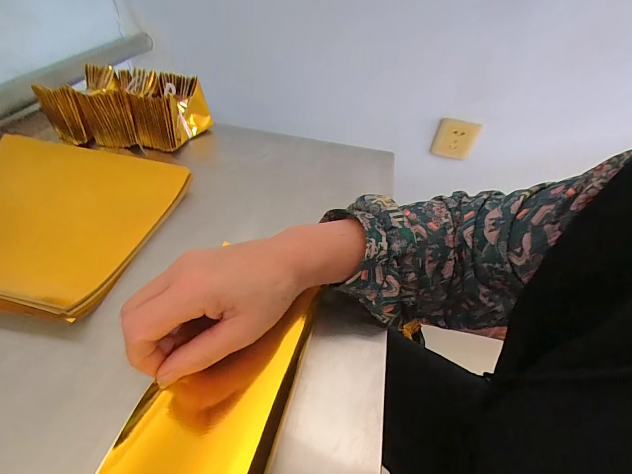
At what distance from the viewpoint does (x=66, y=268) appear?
403mm

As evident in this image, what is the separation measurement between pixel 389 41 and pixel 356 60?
55 millimetres

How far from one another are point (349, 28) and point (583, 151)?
30.82 inches

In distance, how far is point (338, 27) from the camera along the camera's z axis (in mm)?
324

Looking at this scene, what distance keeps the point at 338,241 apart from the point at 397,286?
0.209 feet

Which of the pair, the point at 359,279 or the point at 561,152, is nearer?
the point at 359,279

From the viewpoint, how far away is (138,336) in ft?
0.676

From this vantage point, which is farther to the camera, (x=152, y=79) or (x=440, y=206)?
(x=152, y=79)

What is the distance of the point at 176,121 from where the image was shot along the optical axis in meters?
0.470

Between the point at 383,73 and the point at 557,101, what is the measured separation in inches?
19.17

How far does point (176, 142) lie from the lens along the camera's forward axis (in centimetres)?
48.5

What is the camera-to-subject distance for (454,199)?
0.352 m

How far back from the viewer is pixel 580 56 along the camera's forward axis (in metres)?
0.676

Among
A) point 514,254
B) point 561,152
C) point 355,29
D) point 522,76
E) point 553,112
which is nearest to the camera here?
point 514,254

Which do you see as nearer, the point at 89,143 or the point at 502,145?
the point at 89,143

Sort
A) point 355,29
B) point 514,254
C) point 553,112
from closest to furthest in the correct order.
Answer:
point 514,254 < point 355,29 < point 553,112

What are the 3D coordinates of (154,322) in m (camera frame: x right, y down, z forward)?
(-0.097, 0.051, 0.208)

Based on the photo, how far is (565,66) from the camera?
26.58 inches

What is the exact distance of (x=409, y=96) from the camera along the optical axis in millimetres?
573

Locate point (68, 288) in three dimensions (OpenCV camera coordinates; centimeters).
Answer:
(-28.3, 5.9, 39.5)

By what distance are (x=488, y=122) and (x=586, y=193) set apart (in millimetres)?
571

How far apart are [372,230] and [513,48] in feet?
1.689

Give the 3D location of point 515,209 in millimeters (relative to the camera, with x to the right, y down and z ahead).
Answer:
(169, -23, 292)
